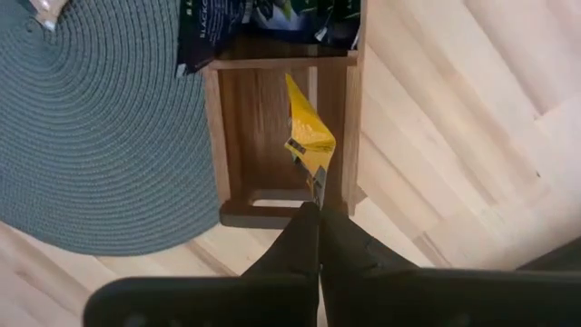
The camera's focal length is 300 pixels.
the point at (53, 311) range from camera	0.314 metres
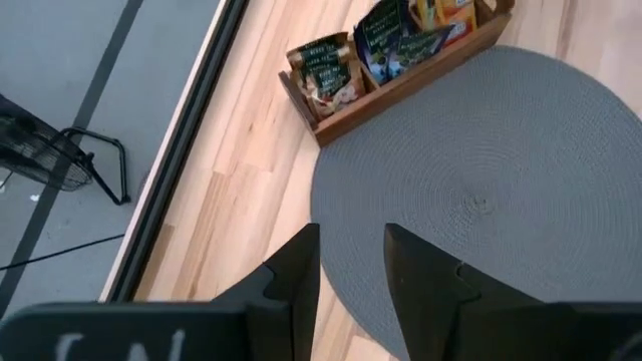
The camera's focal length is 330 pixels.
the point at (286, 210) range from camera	0.373 metres
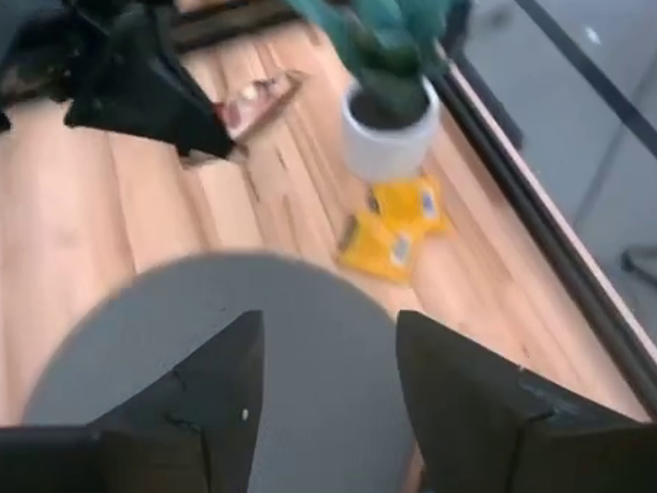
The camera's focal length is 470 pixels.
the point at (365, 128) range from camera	0.460 metres
